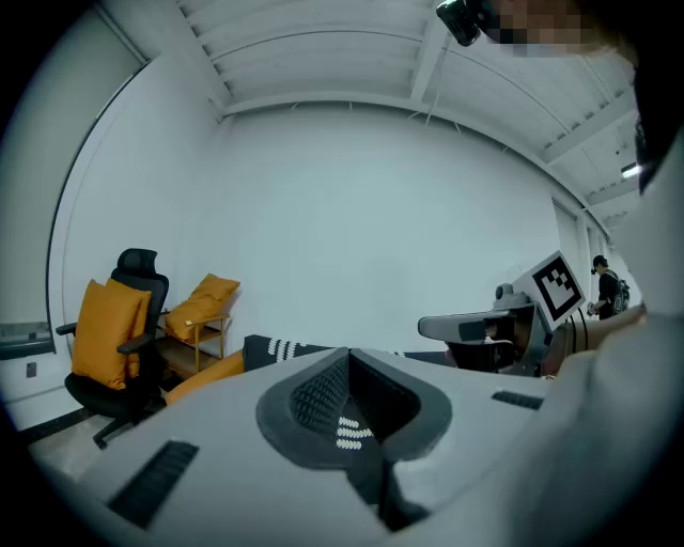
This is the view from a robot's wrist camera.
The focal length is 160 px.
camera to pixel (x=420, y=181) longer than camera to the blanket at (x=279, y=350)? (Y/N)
Y
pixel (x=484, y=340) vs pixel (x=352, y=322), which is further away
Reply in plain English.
Looking at pixel (x=484, y=340) and pixel (x=352, y=322), the one further back is pixel (x=352, y=322).
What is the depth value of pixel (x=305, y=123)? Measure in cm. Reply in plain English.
From where the picture was taken, pixel (x=305, y=123) is about 116.8 centimeters away.
